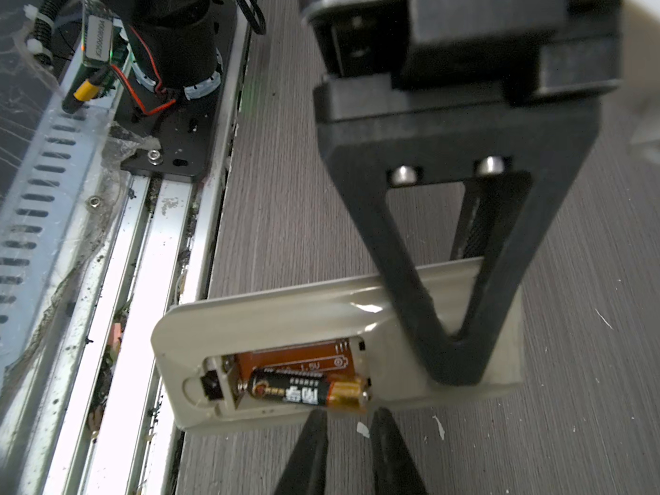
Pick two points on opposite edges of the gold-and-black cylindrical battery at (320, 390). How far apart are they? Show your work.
True size ≈ 4.4 cm
Endpoints: (244, 383), (368, 395)
Size in the image = √((368 - 244)² + (395 - 383)²) = 125 px
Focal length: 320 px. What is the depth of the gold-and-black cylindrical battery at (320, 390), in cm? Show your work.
Depth = focal length · true size / size in the image = 320 · 4.4 / 125 = 11.3 cm
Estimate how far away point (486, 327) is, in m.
0.10
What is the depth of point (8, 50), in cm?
24.9
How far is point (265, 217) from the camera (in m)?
0.27
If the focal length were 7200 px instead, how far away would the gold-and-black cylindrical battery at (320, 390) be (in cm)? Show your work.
Depth = focal length · true size / size in the image = 7200 · 4.4 / 125 = 253.4 cm
